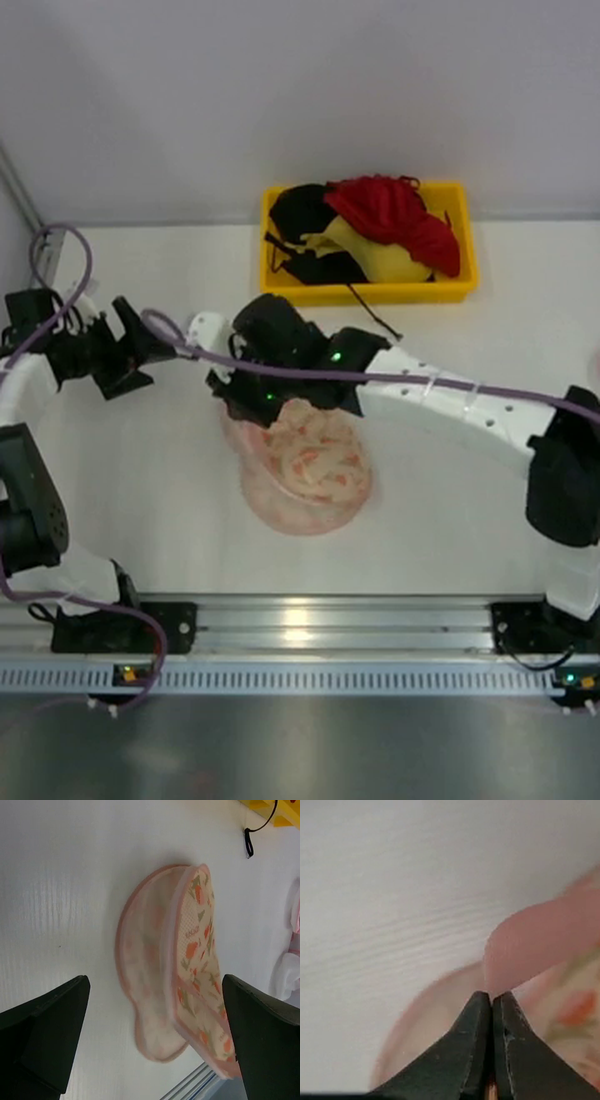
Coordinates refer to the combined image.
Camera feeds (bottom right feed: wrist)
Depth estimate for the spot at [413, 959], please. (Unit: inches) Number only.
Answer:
12.5
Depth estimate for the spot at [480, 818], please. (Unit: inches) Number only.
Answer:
12.1
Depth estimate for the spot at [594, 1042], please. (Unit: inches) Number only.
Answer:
10.4
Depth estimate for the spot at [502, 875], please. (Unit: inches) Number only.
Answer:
12.1
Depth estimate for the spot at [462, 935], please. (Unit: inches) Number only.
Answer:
12.3
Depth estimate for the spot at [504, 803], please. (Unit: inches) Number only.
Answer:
12.0
